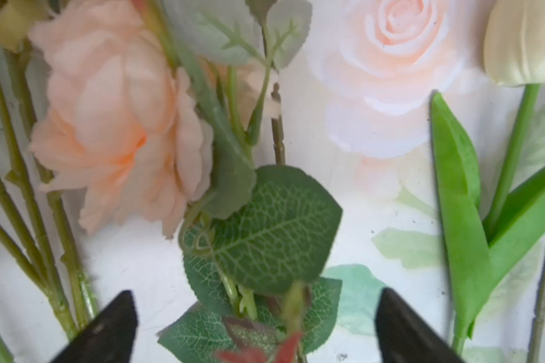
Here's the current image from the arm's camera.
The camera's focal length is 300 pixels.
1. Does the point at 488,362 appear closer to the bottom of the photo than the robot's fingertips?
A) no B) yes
B) yes
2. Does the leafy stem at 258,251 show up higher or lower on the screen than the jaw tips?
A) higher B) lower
A) higher
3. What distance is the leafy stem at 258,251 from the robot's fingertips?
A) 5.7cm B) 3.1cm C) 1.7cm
B) 3.1cm
